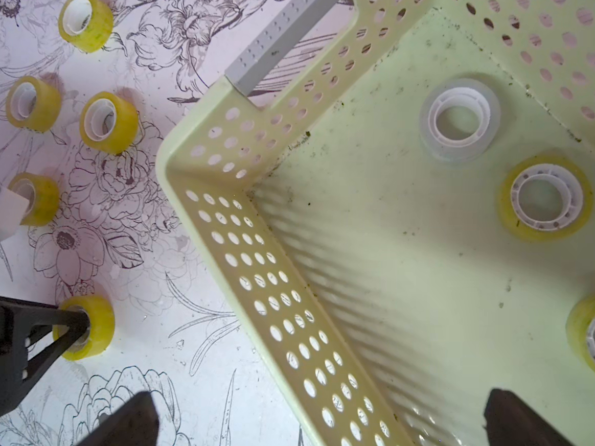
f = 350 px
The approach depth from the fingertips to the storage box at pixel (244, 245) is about five inches.
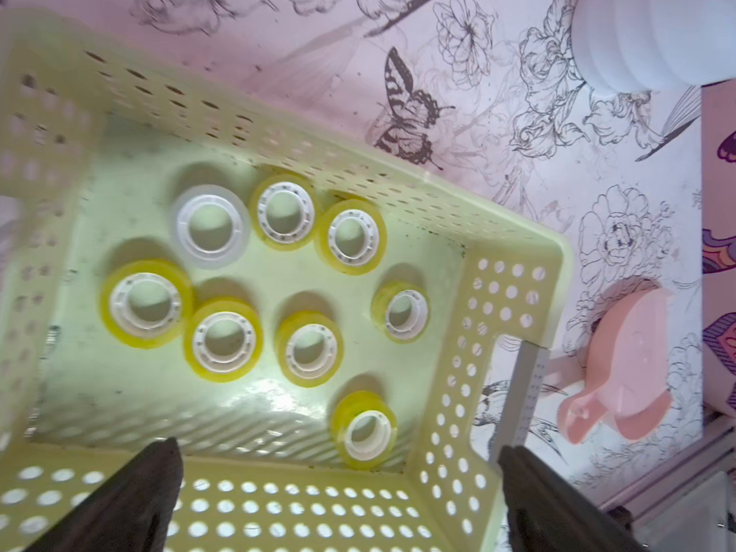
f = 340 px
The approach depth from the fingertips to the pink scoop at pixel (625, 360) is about eight inches.
